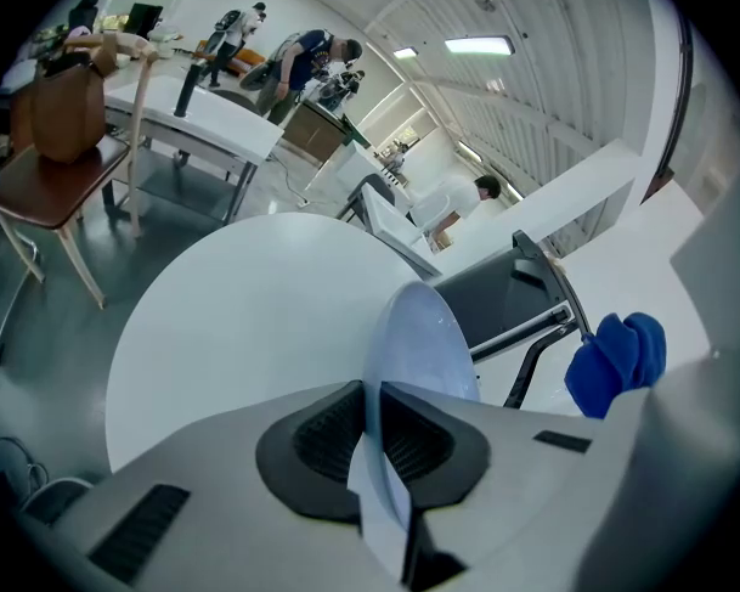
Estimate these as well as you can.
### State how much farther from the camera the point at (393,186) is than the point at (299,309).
Relative to the camera, the point at (393,186) is deeper than the point at (299,309) by 2.89 metres.

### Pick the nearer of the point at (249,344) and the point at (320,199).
For the point at (249,344) versus the point at (320,199), closer to the camera is the point at (249,344).

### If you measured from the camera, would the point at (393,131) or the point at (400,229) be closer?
Out of the point at (393,131) and the point at (400,229), closest to the camera is the point at (400,229).

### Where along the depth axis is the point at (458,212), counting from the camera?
Looking through the camera, the point at (458,212) is about 1.57 metres away.

